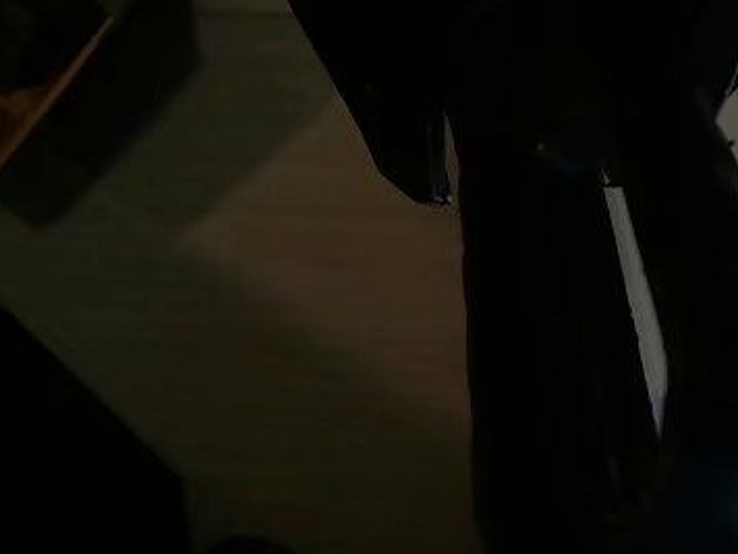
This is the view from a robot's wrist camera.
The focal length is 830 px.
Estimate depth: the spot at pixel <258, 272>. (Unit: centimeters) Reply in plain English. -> It's 87.3 cm away.
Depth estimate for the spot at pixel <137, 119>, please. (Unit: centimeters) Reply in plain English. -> Estimated at 79.9 cm.
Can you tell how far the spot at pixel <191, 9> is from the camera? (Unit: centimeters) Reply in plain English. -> Roughly 73.5 cm from the viewpoint.
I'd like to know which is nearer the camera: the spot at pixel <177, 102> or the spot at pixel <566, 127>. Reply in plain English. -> The spot at pixel <566, 127> is closer.
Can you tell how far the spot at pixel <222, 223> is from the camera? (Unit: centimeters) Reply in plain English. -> Looks like 84.6 cm.
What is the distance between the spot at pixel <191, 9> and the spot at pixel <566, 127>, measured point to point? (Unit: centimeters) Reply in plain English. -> Best guess: 72.5 cm.
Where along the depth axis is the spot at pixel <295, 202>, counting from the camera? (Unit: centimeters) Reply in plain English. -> 82.4 cm, roughly.
